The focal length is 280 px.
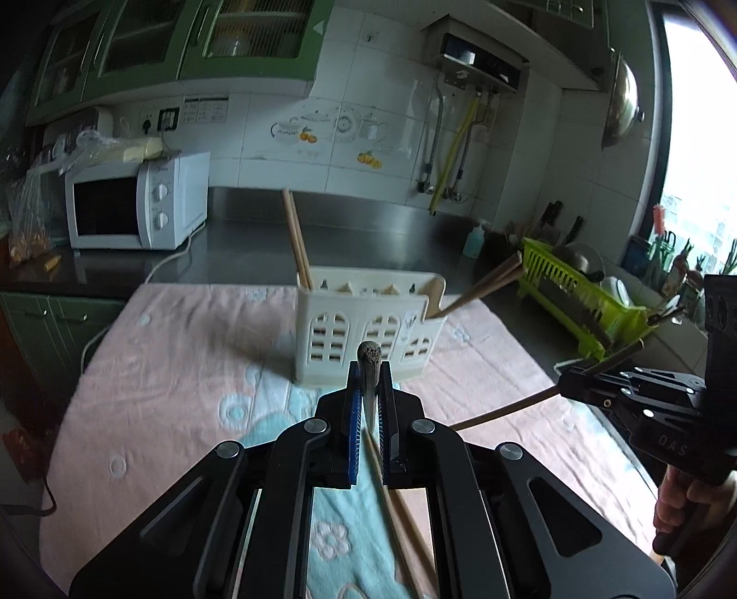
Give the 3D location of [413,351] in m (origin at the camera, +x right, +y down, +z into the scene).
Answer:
(0.057, 0.072, 0.377)

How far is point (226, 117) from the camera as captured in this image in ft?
2.481

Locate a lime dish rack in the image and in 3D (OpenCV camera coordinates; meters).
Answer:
(581, 290), at (0.559, -0.018, 0.608)

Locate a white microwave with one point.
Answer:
[133,203]

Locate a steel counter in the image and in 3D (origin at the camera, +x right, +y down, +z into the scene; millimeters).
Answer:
[369, 240], at (-8, -207, 1007)

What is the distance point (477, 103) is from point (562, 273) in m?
0.741

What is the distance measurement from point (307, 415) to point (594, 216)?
3.735ft

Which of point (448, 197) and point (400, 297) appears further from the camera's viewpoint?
point (448, 197)

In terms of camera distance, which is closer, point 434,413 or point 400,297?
point 400,297

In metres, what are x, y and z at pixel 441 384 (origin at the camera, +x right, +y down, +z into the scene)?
(0.107, 0.132, 0.410)

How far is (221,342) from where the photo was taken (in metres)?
0.386

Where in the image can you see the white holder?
[369, 337]

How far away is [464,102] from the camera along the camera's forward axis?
3.028 ft

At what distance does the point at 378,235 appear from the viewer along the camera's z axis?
1.085 meters

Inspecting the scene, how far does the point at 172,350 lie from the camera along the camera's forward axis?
33.9 centimetres

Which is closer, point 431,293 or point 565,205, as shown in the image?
point 431,293

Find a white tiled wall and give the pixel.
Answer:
[359,92]

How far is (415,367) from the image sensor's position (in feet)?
1.307

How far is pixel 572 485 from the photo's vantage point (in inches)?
9.96

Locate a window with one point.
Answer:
(700,138)

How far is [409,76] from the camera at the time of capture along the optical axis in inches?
32.83

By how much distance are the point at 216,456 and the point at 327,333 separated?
0.258 metres

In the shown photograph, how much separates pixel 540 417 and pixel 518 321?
1.189ft
